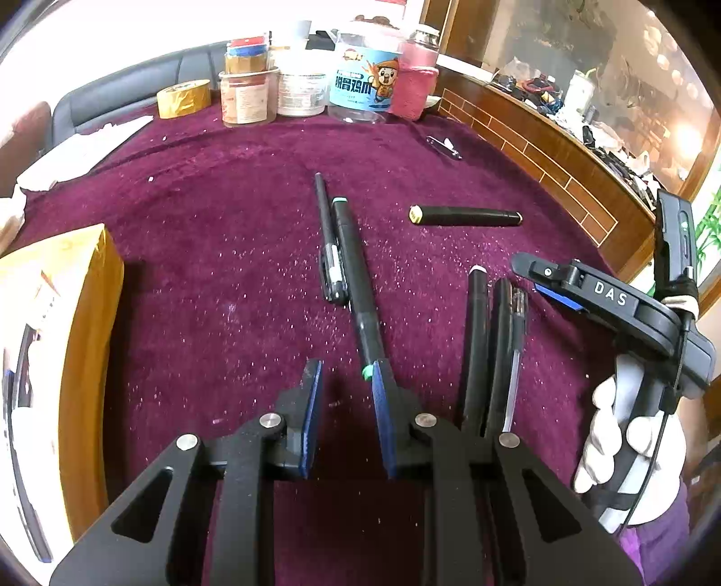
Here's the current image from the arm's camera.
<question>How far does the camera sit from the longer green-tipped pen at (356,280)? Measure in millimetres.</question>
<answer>171</answer>
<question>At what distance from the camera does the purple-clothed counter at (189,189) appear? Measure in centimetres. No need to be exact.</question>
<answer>22</answer>
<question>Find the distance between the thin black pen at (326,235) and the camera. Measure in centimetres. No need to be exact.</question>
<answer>20</answer>
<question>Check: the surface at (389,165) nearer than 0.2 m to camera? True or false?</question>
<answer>False</answer>
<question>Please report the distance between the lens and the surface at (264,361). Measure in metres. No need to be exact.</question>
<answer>0.15</answer>
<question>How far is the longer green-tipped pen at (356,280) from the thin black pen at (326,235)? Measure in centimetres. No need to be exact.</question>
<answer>5</answer>
